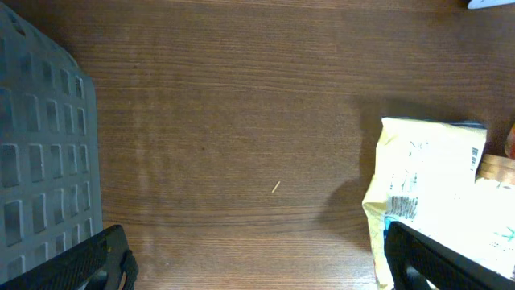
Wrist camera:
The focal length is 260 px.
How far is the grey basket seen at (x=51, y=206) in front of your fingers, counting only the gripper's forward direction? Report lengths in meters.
That'd be 0.090 m.

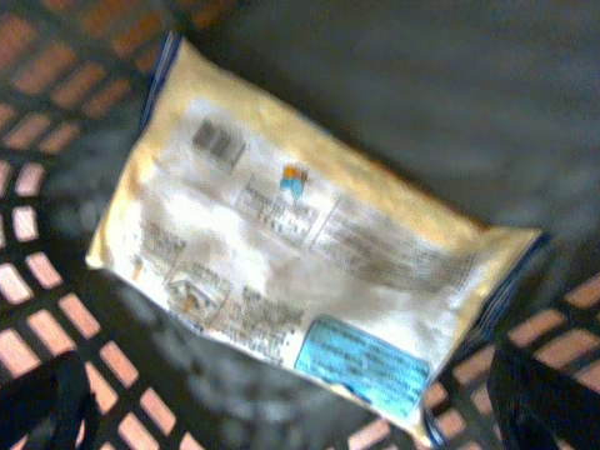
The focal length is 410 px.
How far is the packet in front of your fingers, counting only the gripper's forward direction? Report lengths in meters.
That'd be 0.111 m.

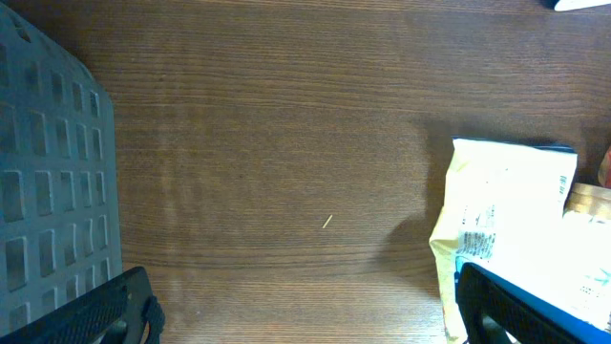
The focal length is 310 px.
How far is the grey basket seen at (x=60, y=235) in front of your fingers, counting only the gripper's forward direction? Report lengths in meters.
That'd be 0.104 m.

